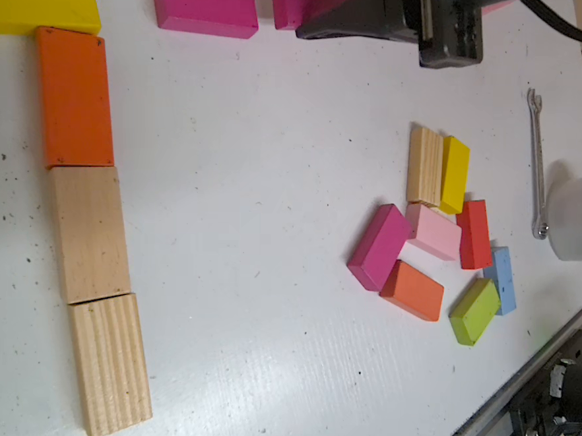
Query: Actual length of the orange block at column 72, row 53, please. I need it in meters.
Result: roughly 0.06 m
